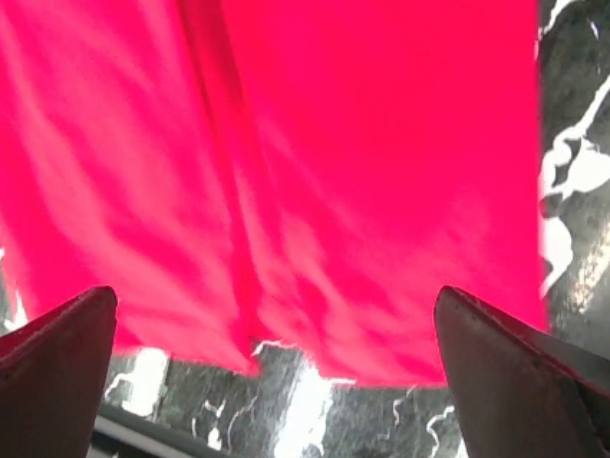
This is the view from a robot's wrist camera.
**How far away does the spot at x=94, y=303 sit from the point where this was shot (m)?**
0.131

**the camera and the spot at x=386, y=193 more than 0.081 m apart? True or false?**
true

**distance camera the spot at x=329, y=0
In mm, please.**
172

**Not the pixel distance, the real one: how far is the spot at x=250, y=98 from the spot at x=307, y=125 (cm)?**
2.2

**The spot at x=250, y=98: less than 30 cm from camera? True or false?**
true

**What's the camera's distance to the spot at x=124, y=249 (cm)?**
23.2

